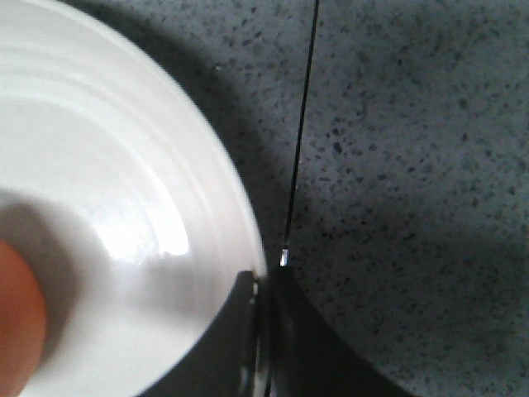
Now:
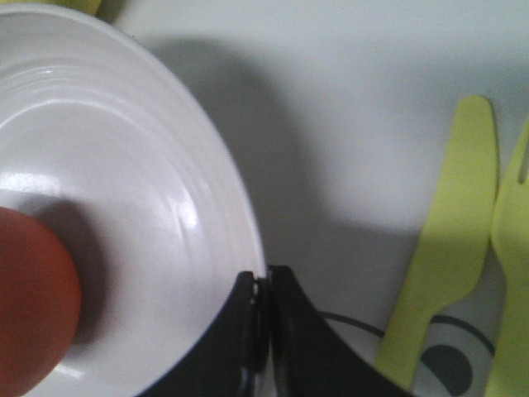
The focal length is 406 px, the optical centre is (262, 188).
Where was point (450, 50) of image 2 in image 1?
out of view
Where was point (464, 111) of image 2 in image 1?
out of view
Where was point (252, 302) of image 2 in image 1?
on the gripper
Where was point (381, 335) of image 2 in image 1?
out of view
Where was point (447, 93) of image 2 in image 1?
out of view
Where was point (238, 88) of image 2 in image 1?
out of view
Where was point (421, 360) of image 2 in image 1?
out of view
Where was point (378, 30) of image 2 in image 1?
out of view
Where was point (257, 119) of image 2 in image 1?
out of view
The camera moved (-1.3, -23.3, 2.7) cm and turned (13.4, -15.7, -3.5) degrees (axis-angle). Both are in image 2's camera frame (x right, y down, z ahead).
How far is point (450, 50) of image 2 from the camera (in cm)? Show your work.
Same point in image 1: out of view, so can't triangulate
Depth by eye ≈ 16.1 cm
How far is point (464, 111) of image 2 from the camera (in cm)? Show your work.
Same point in image 1: out of view, so can't triangulate
Depth by eye ≈ 15.3 cm
